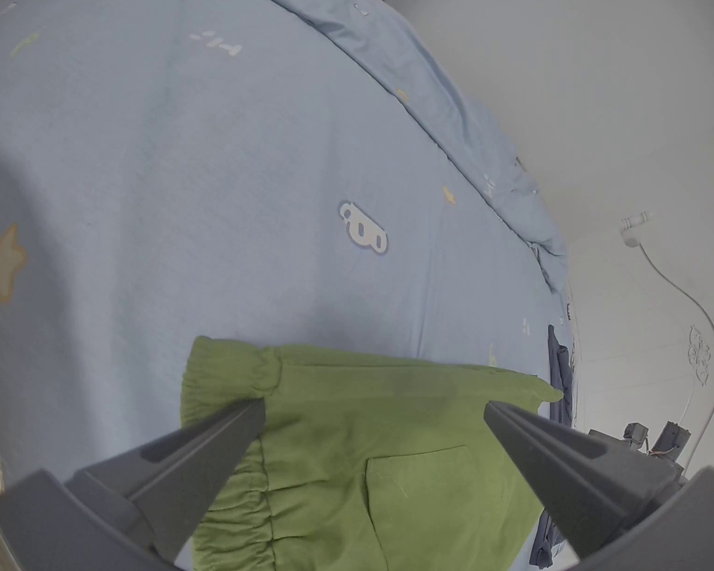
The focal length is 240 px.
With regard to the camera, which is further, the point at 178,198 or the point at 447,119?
the point at 447,119

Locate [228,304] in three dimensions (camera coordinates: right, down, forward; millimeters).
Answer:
(-66, 10, 114)

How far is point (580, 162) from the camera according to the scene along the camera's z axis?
102.0 centimetres

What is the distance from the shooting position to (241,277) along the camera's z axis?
122 millimetres

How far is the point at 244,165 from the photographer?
0.14 m

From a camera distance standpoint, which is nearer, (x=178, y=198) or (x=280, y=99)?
(x=178, y=198)

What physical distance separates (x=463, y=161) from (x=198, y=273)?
0.44 meters

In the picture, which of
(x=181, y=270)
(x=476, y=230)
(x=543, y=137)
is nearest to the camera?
(x=181, y=270)

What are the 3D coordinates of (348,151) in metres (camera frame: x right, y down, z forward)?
(-0.009, -0.123, 0.203)

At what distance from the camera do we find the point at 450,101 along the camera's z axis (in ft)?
1.17

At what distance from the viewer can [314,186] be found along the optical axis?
169 millimetres

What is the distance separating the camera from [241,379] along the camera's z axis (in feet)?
0.30

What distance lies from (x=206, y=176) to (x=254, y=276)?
0.07 meters

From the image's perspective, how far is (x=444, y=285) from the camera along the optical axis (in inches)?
9.49

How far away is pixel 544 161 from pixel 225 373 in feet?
5.91

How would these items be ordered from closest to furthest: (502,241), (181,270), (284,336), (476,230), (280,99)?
(181,270), (284,336), (280,99), (476,230), (502,241)

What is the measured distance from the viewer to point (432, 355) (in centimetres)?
20.2

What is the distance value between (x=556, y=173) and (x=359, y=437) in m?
1.85

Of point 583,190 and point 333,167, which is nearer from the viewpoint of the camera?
point 333,167

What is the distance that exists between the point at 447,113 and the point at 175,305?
480mm

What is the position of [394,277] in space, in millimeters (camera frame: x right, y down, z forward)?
(31, -7, 196)

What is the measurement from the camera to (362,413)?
126 mm

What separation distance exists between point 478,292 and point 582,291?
1.05m
